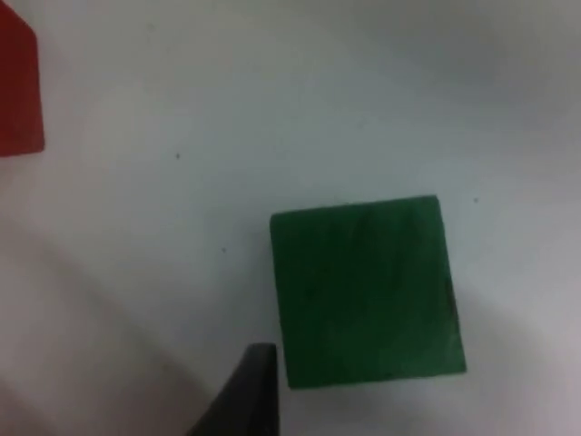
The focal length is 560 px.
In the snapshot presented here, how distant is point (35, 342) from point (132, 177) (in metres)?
0.07

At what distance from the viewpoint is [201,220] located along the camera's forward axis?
0.21 meters

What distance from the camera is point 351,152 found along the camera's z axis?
20.9 centimetres

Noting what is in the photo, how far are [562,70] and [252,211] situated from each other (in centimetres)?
12.6

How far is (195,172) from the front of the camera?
21.2cm

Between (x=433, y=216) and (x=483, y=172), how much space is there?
0.06 meters

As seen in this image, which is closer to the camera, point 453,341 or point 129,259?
point 453,341

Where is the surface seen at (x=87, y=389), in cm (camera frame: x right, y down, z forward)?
(-7.5, 5.8, 20.3)

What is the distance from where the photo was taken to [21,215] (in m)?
0.21

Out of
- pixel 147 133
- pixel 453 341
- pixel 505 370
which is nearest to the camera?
pixel 453 341

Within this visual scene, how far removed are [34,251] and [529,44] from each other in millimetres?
201

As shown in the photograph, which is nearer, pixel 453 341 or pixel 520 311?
pixel 453 341

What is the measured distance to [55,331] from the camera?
20.7 centimetres

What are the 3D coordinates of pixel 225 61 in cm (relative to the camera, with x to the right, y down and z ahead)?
(-2.7, -6.5, 21.7)

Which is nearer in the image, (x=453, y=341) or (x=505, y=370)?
(x=453, y=341)

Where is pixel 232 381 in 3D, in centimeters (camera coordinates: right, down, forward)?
(-1.1, 2.7, 9.9)

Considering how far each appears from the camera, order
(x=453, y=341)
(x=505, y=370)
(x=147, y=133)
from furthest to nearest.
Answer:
(x=147, y=133) > (x=505, y=370) > (x=453, y=341)

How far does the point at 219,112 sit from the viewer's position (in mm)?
214

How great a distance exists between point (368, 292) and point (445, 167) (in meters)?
0.08

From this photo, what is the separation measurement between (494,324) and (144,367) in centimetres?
12.6

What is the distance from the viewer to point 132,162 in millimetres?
214

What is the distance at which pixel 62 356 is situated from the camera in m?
0.20

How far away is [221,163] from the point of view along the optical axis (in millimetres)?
211
